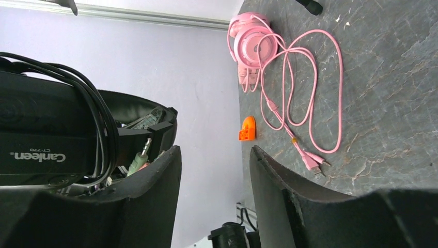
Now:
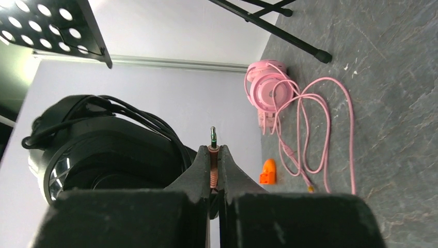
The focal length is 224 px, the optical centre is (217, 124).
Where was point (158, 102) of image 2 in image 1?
[129, 60]
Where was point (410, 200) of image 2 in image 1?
[392, 140]
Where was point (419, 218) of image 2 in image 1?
[399, 155]
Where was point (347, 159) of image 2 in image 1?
[333, 110]
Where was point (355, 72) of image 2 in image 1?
[347, 23]
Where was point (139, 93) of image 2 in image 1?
[106, 50]
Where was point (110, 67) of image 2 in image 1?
[76, 14]
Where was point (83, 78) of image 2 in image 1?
[35, 30]
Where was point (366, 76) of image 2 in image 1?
[359, 27]
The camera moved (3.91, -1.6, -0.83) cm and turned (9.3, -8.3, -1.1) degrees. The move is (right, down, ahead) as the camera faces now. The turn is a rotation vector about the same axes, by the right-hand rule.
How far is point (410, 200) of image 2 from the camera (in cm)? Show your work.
In image 1: (392, 140)
Lens distortion: small
With the camera's turn undone = (392, 140) rotated by (-9.3, 8.3, 1.1) degrees = (457, 187)
Disparity in x = 457 − 410 = 47 px
Pixels from centre = 457 − 217 = 240 px
Depth = (focal length × move right − pixels from centre × move ahead) ÷ disparity = (224 × 3.91 − 240 × (-0.83)) ÷ 47 = (875.84 − (-199.2)) ÷ 47 = 1075.04 ÷ 47 = 22.9 cm
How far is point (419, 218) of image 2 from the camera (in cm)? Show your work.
In image 1: (399, 155)
Lens distortion: small
With the camera's turn undone = (399, 155) rotated by (-9.3, 8.3, 1.1) degrees = (469, 206)
Disparity in x = 469 − 419 = 50 px
Pixels from centre = 469 − 217 = 252 px
Depth = (focal length × move right − pixels from centre × move ahead) ÷ disparity = (224 × 3.91 − 252 × (-0.83)) ÷ 50 = (875.84 − (-209.16)) ÷ 50 = 1085 ÷ 50 = 21.7 cm
